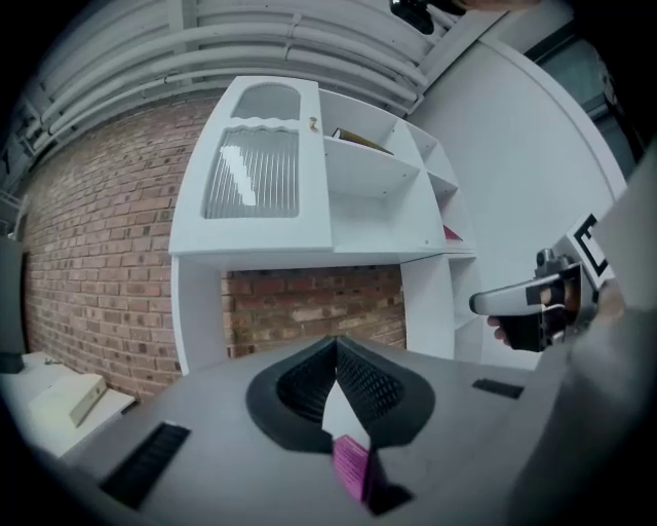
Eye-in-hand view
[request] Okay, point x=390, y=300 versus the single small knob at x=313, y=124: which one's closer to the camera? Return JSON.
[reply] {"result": "single small knob at x=313, y=124"}
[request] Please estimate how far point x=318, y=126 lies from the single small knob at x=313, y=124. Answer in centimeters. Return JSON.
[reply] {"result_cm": 1.7}
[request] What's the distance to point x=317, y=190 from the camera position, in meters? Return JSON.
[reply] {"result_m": 0.300}
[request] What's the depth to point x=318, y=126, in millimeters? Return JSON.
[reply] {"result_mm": 333}
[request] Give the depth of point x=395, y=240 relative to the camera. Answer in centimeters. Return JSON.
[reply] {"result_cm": 64.8}
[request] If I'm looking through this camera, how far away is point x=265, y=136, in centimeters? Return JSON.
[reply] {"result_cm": 29.6}
